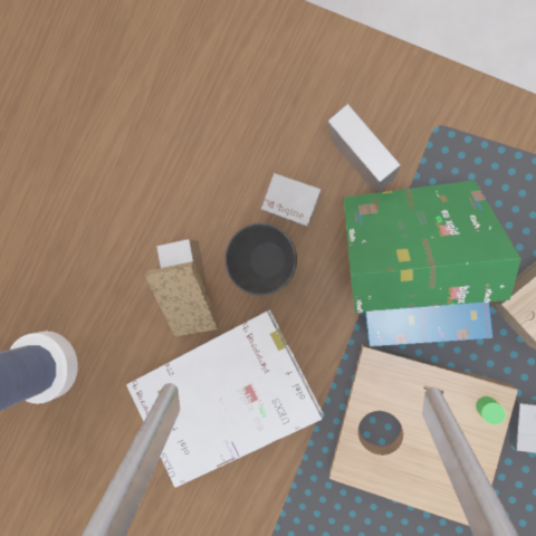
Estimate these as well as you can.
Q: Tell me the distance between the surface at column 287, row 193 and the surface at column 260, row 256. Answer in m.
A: 0.081 metres
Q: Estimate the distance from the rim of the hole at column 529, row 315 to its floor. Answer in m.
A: 0.004 metres
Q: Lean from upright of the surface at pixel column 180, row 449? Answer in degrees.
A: 90°
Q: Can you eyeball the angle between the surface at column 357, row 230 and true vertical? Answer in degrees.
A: 42°
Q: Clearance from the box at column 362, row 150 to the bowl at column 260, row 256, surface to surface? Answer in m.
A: 0.107 metres
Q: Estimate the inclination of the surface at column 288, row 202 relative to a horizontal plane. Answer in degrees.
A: 0°
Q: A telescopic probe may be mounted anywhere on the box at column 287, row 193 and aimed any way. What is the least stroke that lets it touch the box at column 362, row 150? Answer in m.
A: 0.046 metres
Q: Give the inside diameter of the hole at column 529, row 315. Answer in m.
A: 0.010 metres
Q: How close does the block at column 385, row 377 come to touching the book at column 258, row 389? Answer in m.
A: 0.024 metres
